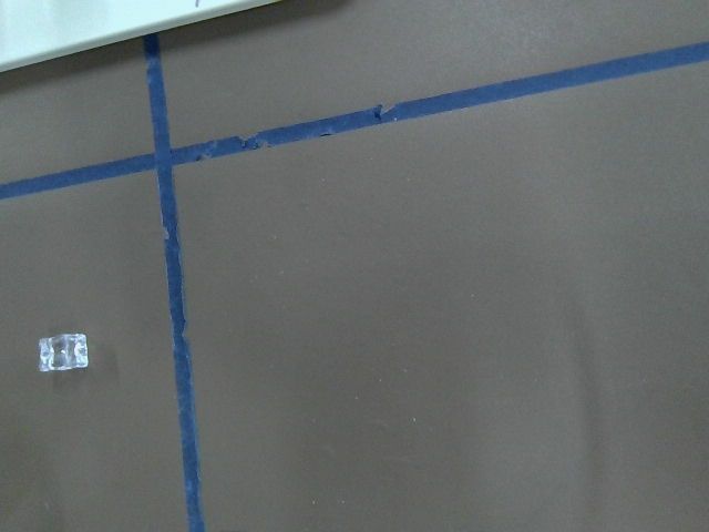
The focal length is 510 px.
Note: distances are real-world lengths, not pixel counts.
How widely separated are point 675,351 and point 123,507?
0.998ft

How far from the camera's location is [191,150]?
30.2 centimetres

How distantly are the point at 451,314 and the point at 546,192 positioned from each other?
0.081 metres

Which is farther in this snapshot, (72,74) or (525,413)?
(72,74)

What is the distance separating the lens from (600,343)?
257 mm

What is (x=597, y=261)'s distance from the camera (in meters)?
0.261

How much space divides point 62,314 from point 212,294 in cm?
9.4

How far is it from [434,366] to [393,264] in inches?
2.29

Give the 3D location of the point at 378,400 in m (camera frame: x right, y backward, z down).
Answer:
(0.012, -0.272, 0.072)

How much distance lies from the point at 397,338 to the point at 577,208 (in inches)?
4.54

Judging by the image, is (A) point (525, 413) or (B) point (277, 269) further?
(B) point (277, 269)

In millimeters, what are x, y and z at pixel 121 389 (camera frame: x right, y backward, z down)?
(-135, -294, 72)

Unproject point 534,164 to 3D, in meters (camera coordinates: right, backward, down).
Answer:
(0.094, -0.270, -0.053)

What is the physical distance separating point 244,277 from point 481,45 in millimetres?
183

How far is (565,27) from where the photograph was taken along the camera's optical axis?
0.901 ft

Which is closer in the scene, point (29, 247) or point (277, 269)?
point (277, 269)

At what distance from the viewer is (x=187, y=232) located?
29.7 cm

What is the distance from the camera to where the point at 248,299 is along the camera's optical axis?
0.288 m

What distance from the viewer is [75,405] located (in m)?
0.297

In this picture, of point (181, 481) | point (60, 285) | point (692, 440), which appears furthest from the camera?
point (60, 285)

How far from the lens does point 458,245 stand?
273 mm

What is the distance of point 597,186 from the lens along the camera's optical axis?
0.264m

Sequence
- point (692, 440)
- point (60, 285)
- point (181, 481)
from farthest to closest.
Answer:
point (60, 285) → point (181, 481) → point (692, 440)
